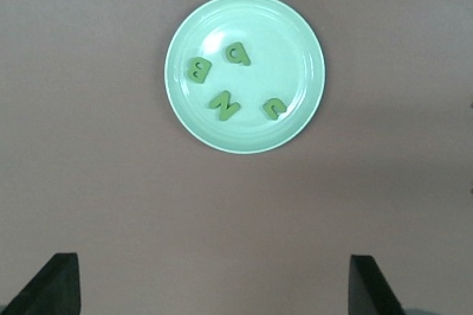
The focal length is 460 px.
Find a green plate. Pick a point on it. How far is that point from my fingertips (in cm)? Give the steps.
Where the fingertips would meet: at (213, 281), depth: about 16.4 cm
Green plate: at (245, 10), depth: about 57.6 cm
Forward = object depth - fingertip depth = 57.6 - 16.4 = 41.2 cm
Right of the fingertips: about 1.4 cm
Down from the fingertips: about -18.5 cm
Distance = sqrt(forward^2 + right^2 + down^2) = sqrt(41.2^2 + 1.4^2 + (-18.5)^2) = 45.2 cm
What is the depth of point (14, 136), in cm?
61.3
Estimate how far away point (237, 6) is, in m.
0.573
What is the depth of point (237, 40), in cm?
58.6
